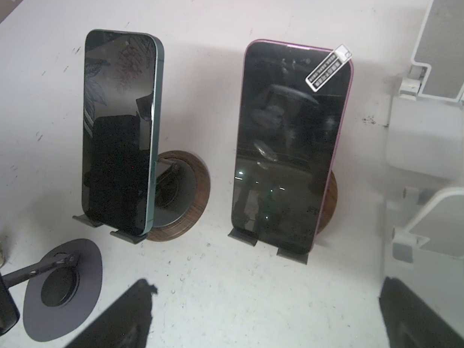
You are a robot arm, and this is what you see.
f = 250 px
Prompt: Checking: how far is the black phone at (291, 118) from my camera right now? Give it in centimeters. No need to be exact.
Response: approximately 17 centimeters

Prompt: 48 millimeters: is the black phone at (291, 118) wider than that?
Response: yes

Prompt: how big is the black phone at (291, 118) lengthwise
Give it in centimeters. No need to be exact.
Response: approximately 14 centimeters

